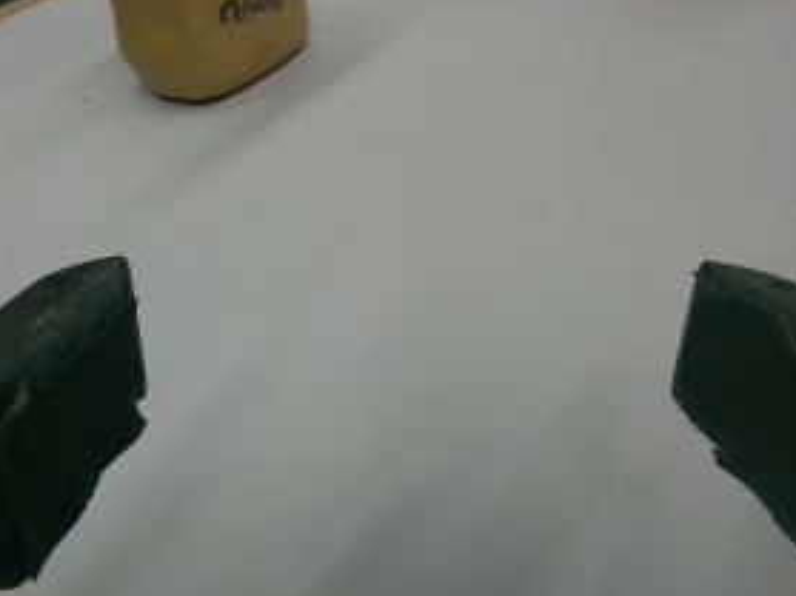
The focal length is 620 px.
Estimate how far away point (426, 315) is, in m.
0.17
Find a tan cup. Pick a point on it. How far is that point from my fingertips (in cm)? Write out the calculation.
Where the fingertips would meet: at (395, 286), depth ≈ 10.8 cm
Tan cup: at (206, 27), depth ≈ 23.8 cm
Forward = object depth - fingertip depth = 23.8 - 10.8 = 13.0 cm
Right of the fingertips ≈ -6.7 cm
Down from the fingertips ≈ -10.6 cm
Straight-line distance = √(forward² + right² + down²) = √(13.0² + (-6.7)² + (-10.6)²) = 18.1 cm
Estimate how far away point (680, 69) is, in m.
0.23
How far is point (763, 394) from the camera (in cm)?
7.8
